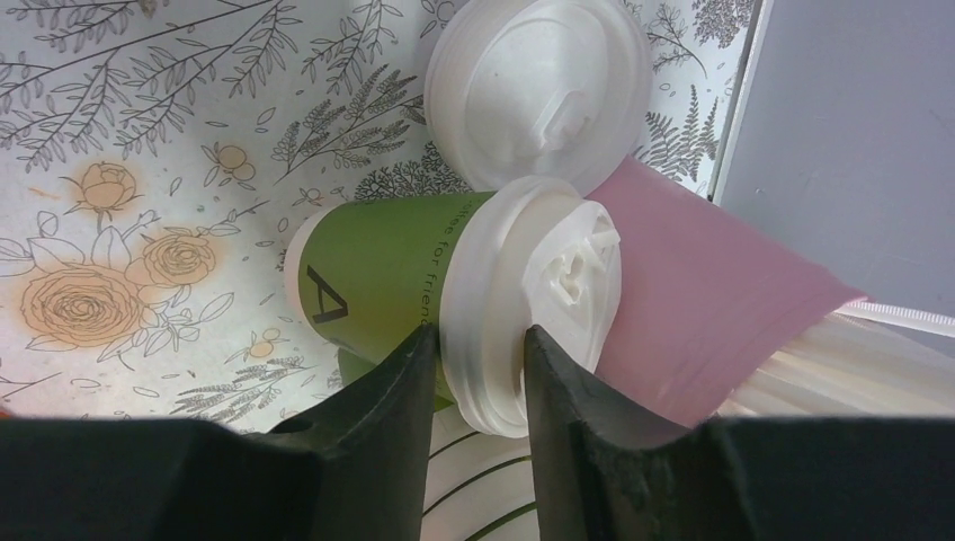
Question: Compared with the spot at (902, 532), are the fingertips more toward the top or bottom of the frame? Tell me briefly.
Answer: The fingertips are closer to the top edge than the spot at (902, 532).

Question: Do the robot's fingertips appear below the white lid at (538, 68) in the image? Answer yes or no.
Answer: Yes.

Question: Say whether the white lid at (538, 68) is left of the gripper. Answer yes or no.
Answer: no

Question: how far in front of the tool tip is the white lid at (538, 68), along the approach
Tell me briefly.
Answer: Looks like 10.5 centimeters.

